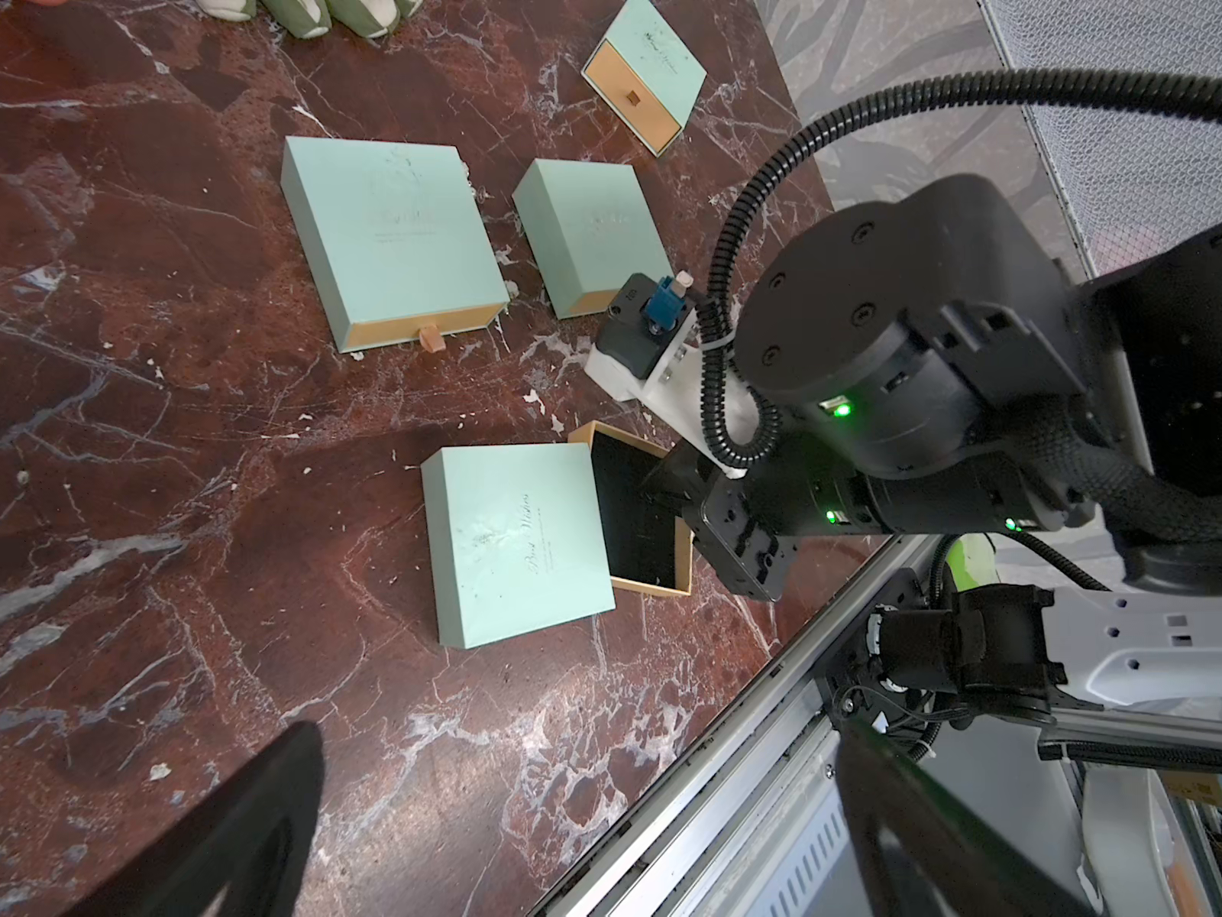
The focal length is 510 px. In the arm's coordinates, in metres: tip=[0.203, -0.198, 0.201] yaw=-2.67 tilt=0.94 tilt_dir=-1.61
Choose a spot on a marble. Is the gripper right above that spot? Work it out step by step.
Marble: pixel (141, 552)
Where the gripper would land: (357, 681)
Error right in the picture ≈ -0.092 m
Error up in the picture ≈ 0.050 m
Picture right, in the arm's axes = (cos(yaw), sin(yaw)) = (cos(-2.67), sin(-2.67)) = (-0.891, -0.454)
Picture up, in the arm's axes = (-sin(yaw), cos(yaw)) = (0.454, -0.891)
Move = error right × picture right + error up × picture up = -0.092 × (-0.891, -0.454) + 0.050 × (0.454, -0.891) = (0.105, -0.003) m
Target = tip + move = (0.203, -0.198) + (0.105, -0.003) = (0.308, -0.201) m
Distance to move = √(0.105² + (-0.003)²) = 0.105 m
Lined up (within 0.02 m)? 0.105 ≥ 0.02, so no
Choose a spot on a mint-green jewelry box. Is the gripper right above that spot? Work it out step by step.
Mint-green jewelry box: pixel (518, 552)
Where the gripper would land: (357, 681)
Error right in the picture ≈ 0.064 m
Error up in the picture ≈ 0.059 m
Picture right, in the arm's axes = (cos(yaw), sin(yaw)) = (cos(-2.67), sin(-2.67)) = (-0.891, -0.454)
Picture up, in the arm's axes = (-sin(yaw), cos(yaw)) = (0.454, -0.891)
Move = error right × picture right + error up × picture up = 0.064 × (-0.891, -0.454) + 0.059 × (0.454, -0.891) = (-0.030, -0.082) m
Target = tip + move = (0.203, -0.198) + (-0.030, -0.082) = (0.173, -0.280) m
Distance to move = √((-0.030)² + (-0.082)²) = 0.087 m
Lined up (within 0.02 m)? 0.087 ≥ 0.02, so no
